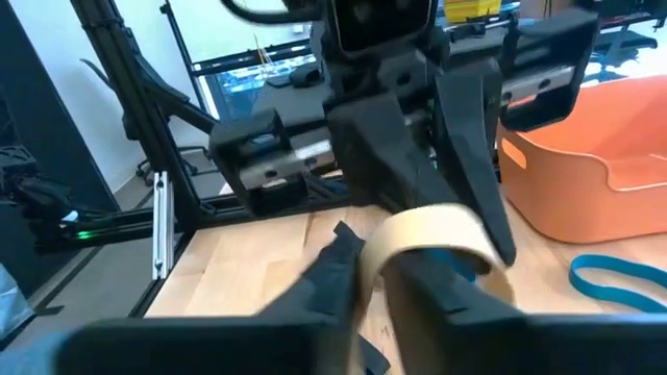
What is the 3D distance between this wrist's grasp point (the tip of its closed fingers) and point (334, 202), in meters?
0.413

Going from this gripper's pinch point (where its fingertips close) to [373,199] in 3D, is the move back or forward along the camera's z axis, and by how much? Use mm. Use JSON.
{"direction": "forward", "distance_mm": 58}

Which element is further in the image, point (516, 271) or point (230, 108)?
point (230, 108)

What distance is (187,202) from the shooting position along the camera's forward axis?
1.701 ft

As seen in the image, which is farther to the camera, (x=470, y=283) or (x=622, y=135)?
(x=622, y=135)

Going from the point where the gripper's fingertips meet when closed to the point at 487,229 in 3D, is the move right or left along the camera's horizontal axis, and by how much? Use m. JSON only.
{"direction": "right", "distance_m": 0.039}

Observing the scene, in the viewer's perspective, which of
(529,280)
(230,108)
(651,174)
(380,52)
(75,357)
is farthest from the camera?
(230,108)

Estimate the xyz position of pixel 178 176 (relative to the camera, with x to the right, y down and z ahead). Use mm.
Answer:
(-235, -17, 494)

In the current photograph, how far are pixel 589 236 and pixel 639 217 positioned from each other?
4.7cm

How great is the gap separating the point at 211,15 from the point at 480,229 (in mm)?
3450

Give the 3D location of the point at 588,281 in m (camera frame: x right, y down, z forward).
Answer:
(0.239, 0.090, 0.321)

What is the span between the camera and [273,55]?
3.086 metres

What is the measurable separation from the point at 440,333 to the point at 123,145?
316.5cm

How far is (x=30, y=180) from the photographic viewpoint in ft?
1.771

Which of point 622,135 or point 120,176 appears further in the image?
point 120,176

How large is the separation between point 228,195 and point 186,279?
0.622ft

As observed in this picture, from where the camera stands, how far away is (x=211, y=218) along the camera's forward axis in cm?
54.1

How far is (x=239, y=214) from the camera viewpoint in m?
0.537

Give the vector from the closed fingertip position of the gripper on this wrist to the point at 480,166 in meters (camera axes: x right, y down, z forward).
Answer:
(0.043, -0.027, 0.017)

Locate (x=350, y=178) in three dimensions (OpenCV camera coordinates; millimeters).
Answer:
(6, -4, 160)

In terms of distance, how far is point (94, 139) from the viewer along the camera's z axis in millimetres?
2428

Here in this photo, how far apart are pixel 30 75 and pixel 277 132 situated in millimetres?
2542

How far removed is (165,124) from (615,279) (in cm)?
55.1

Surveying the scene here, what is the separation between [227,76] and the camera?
3.118 m

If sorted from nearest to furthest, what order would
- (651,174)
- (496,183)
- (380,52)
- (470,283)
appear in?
(470,283) < (496,183) < (380,52) < (651,174)

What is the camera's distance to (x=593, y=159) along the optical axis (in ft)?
0.981

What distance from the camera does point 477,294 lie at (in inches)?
2.59
